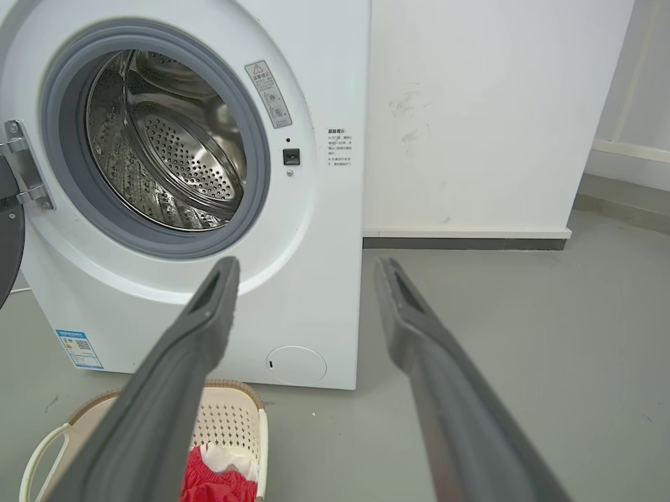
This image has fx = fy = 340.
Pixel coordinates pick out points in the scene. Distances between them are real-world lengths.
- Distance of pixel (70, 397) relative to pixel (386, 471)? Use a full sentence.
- As the crow flies, pixel (386, 471) to pixel (70, 397) is 660 millimetres.
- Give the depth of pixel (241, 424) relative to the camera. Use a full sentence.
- Pixel (241, 424) appears at a camera distance of 572 millimetres.
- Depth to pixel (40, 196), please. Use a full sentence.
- In camera coordinates, pixel (40, 196) has a depth of 501 millimetres.
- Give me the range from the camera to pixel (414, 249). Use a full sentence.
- Along the camera's viewing axis, pixel (414, 249) is 1205 millimetres out.
